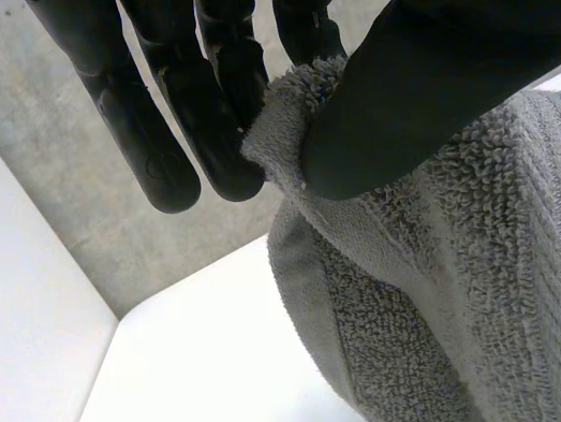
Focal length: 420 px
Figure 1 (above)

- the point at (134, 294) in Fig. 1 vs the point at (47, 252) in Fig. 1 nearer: The point at (47, 252) in Fig. 1.
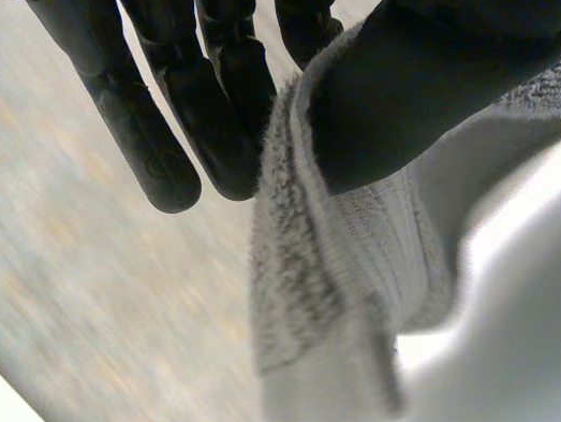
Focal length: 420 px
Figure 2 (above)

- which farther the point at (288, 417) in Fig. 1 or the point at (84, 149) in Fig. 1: The point at (84, 149) in Fig. 1.
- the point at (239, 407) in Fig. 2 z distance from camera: 58.3 cm.
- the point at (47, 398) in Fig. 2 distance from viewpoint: 56.0 cm.
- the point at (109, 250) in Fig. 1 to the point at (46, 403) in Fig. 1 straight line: 28.0 cm.
